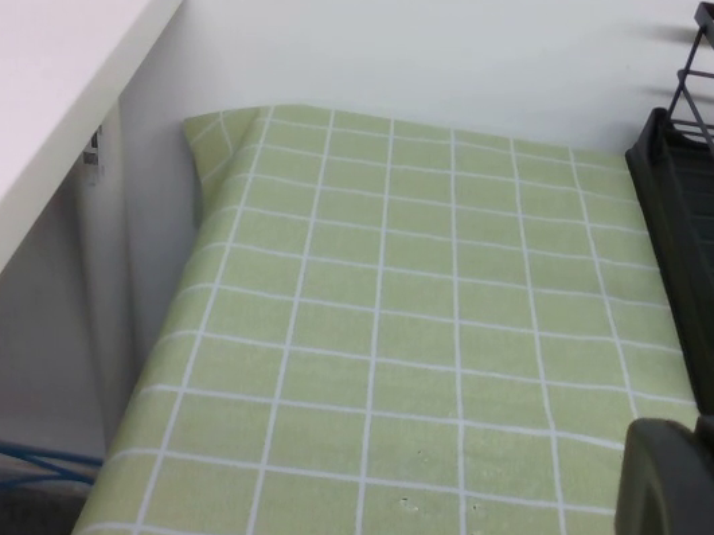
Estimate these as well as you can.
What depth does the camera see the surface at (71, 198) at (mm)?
779 mm
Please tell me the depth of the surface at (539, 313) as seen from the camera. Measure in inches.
20.4 in
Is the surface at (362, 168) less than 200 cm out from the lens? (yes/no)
yes
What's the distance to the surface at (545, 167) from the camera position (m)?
0.661 m
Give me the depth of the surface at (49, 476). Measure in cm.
106.2 cm
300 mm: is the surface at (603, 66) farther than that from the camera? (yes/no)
yes
